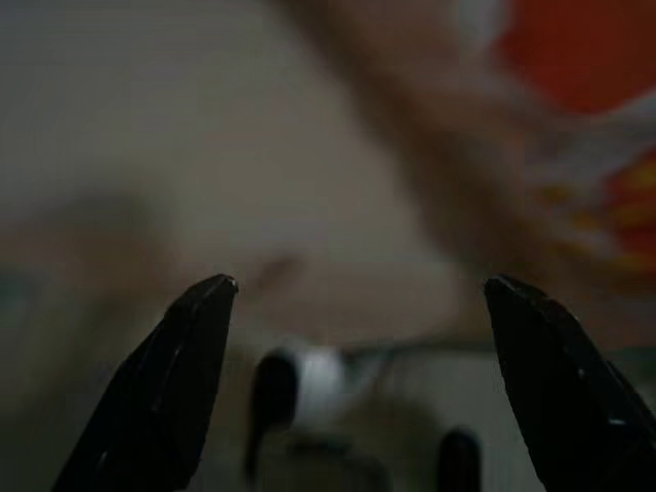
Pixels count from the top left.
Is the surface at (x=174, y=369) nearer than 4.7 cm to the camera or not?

No

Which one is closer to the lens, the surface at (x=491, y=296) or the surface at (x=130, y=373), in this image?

The surface at (x=130, y=373)

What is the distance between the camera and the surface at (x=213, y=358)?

9.0 cm

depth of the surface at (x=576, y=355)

7.3 cm

